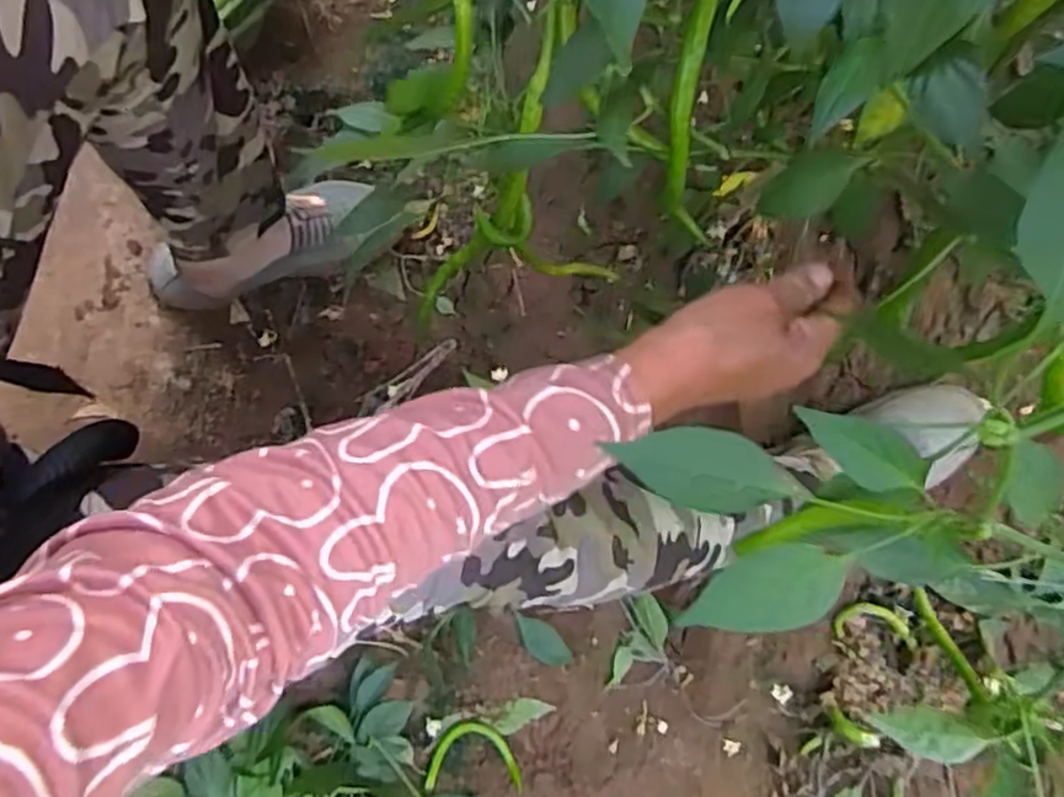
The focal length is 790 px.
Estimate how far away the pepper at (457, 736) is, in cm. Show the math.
Edges: (425, 768), (521, 768)
Actual size ≈ 8.4 cm
Apparent size = 521 - 425 = 96 px
Depth = focal length * actual size / apparent size = 790 * 8.4 / 96 = 69.1 cm
